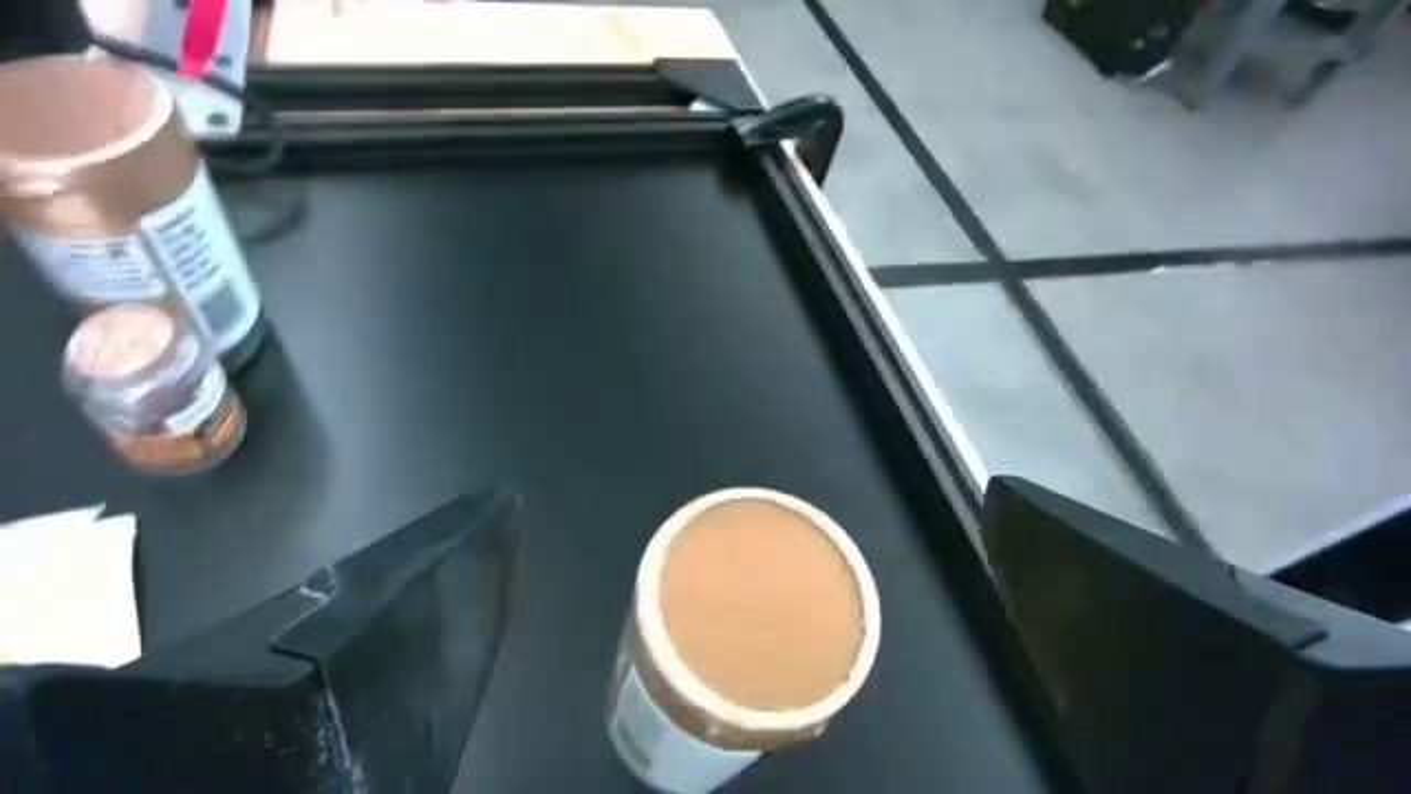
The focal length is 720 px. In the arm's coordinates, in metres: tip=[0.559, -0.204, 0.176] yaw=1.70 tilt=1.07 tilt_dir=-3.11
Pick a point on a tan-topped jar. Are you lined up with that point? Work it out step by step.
Tan-topped jar: pixel (111, 201)
Going straight down, the gripper lands at: (697, 660)
Error right in the picture ≈ -0.188 m
Error up in the picture ≈ 0.132 m
Picture right, in the arm's axes = (cos(yaw), sin(yaw)) = (cos(1.70), sin(1.70)) = (-0.129, 0.992)
Picture up, in the arm's axes = (-sin(yaw), cos(yaw)) = (-0.992, -0.129)
Move = error right · picture right + error up · picture up = -0.188 · (-0.129, 0.992) + 0.132 · (-0.992, -0.129) = (-0.107, -0.204) m
Goal = tip + move = (0.559, -0.204) + (-0.107, -0.204) = (0.452, -0.408) m
Distance to move = √((-0.107)² + (-0.204)²) = 0.230 m
Lined up (within 0.02 m)? 0.230 ≥ 0.02, so no
